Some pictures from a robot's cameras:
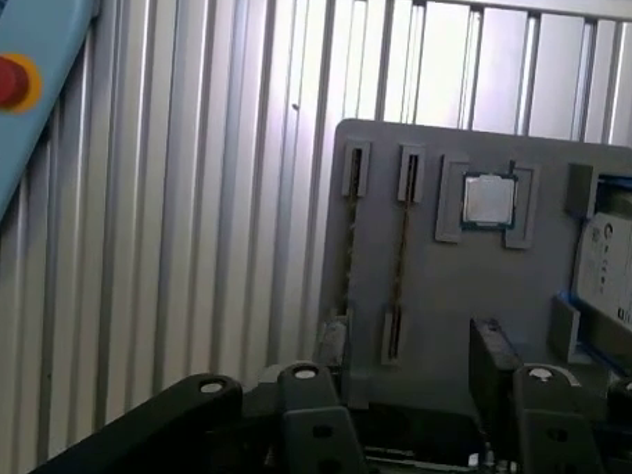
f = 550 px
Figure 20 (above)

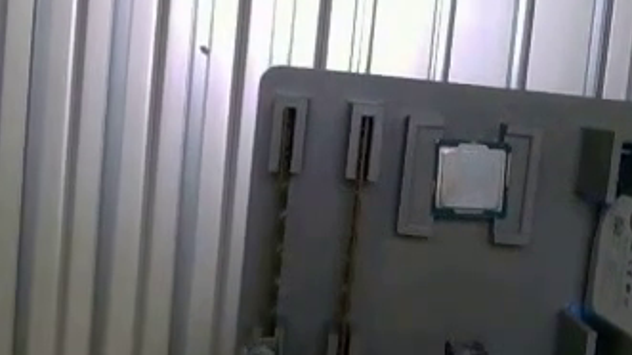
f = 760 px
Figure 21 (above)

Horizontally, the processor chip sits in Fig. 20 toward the right.
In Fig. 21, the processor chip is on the right.
